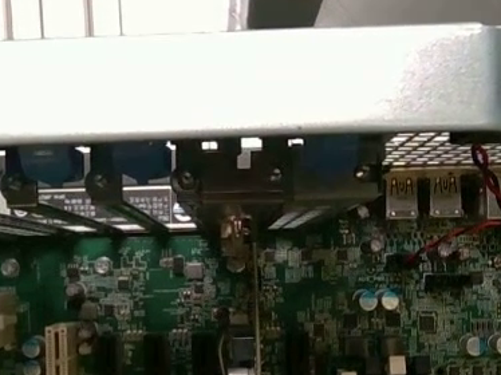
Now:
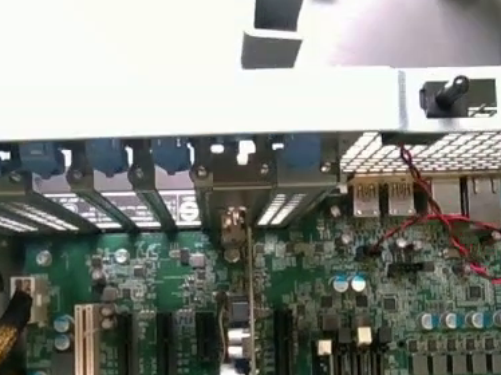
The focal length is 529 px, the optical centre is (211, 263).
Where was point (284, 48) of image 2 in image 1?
[302, 5]
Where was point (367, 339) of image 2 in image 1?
[401, 371]
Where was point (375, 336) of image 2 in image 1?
[411, 366]
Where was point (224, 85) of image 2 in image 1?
[211, 55]
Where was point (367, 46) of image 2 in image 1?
[402, 2]
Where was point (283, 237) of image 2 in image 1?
[298, 243]
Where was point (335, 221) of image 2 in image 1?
[362, 223]
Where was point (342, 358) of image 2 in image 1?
out of view
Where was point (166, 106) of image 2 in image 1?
[118, 91]
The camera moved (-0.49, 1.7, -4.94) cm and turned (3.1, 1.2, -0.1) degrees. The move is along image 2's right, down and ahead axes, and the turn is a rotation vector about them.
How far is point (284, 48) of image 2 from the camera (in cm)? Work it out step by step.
Same point in image 1: (302, 5)
Lens distortion: small
Corrected for the turn = (302, 5) rotated by (-3.1, -1.2, 0.1) degrees = (289, 40)
Parallax in y = 40 - 48 = -8 px, too small to triangulate
Estimated depth ≈ 27.0 cm
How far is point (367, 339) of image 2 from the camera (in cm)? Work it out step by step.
Same point in image 1: (401, 371)
Lens distortion: small
Corrected for the turn = (401, 371) rotated by (-3.1, -1.2, 0.1) degrees = (391, 401)
Parallax in y = 401 - 339 = 62 px
Pixels from centre = 401 - 263 = 138 px
Depth = (focal length * move down - pixels from centre * move ahead) / parallax = (529 * 1.7 - 138 * (-4.94)) / 62 = (899.3 - (-681.72)) / 62 = 1581.02 / 62 = 25.5 cm
